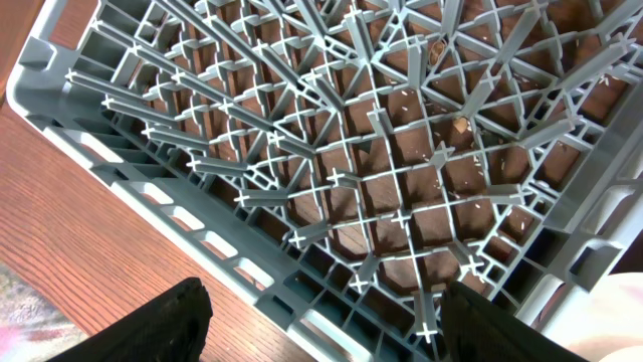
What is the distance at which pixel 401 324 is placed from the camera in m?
0.301

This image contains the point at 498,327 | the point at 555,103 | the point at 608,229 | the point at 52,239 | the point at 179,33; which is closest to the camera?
the point at 498,327

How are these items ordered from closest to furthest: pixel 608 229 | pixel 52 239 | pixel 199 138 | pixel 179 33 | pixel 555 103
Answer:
1. pixel 608 229
2. pixel 555 103
3. pixel 199 138
4. pixel 179 33
5. pixel 52 239

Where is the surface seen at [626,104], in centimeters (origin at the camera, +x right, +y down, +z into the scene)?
(23.7, -6.1, 25.3)

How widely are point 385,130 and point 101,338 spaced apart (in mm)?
240

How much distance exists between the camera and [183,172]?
14.29 inches

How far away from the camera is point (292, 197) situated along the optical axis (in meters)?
0.322

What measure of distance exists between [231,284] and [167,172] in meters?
0.180

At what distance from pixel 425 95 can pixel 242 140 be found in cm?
18.9

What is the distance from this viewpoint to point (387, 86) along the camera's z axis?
299mm

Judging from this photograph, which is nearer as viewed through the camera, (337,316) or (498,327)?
(498,327)

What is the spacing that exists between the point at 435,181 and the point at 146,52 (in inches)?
11.82

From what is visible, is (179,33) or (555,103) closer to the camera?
(555,103)

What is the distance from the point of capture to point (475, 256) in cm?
27.1

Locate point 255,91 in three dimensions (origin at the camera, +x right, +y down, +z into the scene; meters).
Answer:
(-0.069, -0.091, 0.329)

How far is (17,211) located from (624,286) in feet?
2.237

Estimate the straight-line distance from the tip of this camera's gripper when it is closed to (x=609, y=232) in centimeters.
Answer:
19.2

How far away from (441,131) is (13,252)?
1.852 ft

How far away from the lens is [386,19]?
31.3 cm

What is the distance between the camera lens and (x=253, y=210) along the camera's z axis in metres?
0.332

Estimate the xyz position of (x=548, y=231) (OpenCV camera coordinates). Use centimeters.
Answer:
(18.1, 4.1, 26.2)

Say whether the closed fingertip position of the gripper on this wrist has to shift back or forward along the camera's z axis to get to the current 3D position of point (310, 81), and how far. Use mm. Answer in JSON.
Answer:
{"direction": "forward", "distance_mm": 148}

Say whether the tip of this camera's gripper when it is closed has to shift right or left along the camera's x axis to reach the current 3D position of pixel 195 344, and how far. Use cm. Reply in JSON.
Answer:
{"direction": "left", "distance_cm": 3.6}

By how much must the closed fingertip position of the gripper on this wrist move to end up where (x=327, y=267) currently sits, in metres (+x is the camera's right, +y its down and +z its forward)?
(0.004, 0.051, 0.224)

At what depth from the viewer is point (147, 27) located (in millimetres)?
376

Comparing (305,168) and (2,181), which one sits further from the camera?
(2,181)

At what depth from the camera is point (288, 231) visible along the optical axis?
1.068 ft
